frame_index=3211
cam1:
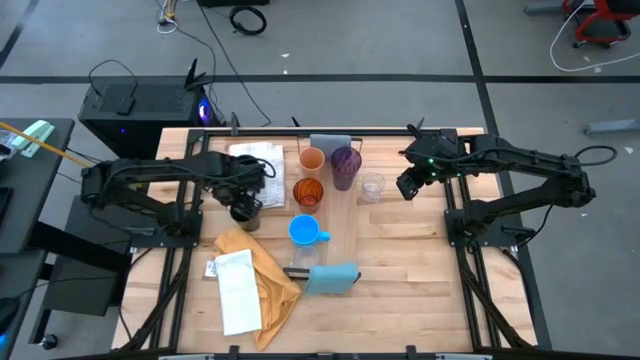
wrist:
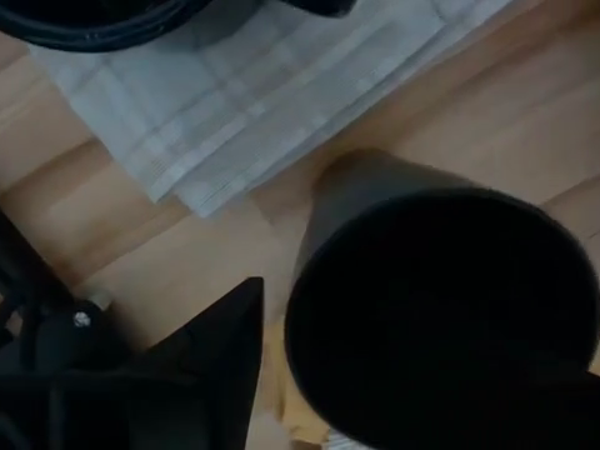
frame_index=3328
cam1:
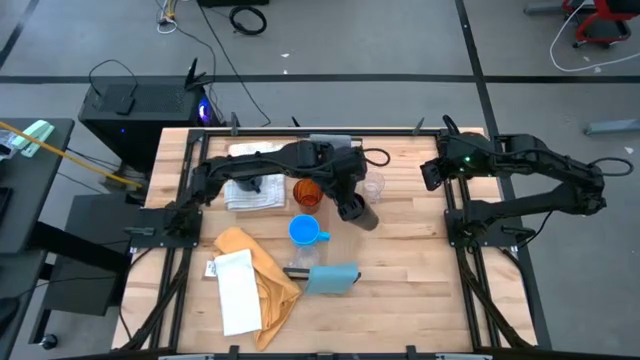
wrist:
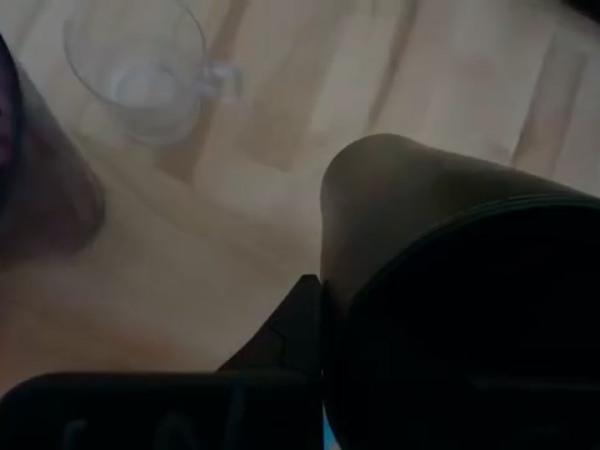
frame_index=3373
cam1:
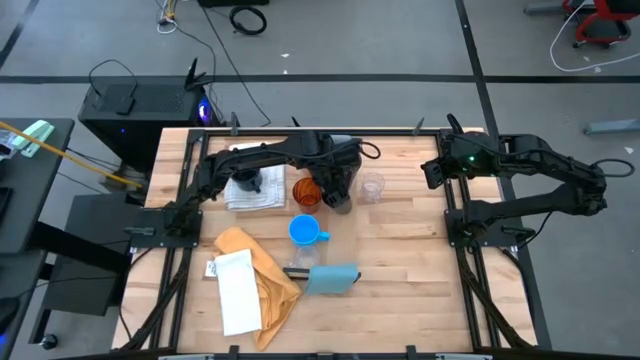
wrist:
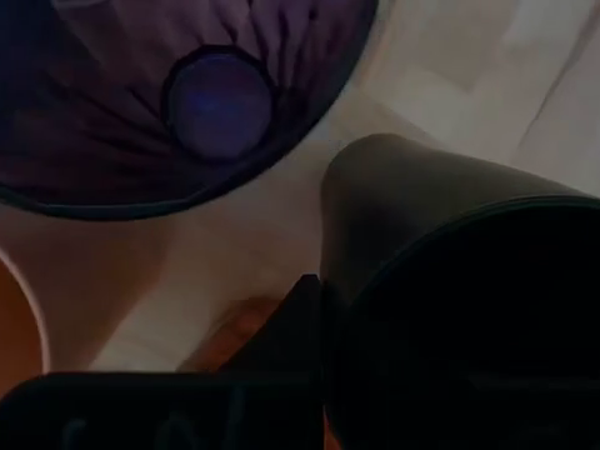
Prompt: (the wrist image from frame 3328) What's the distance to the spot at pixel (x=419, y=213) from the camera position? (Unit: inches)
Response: 3 in

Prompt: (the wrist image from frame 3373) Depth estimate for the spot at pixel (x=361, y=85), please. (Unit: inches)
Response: 10 in

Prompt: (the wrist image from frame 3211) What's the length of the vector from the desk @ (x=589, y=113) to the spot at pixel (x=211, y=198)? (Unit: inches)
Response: 7 in

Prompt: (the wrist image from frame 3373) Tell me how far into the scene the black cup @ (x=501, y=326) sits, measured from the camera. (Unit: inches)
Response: 5 in

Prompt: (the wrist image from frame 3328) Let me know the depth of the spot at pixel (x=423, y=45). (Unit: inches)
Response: 14 in

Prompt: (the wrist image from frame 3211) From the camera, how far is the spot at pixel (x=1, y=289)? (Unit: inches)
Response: 8 in

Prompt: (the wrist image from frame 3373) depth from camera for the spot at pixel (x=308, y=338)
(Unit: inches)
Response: 3 in

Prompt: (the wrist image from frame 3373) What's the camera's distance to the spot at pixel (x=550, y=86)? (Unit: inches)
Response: 10 in

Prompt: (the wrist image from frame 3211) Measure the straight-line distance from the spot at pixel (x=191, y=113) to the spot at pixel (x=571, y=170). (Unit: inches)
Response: 7 in

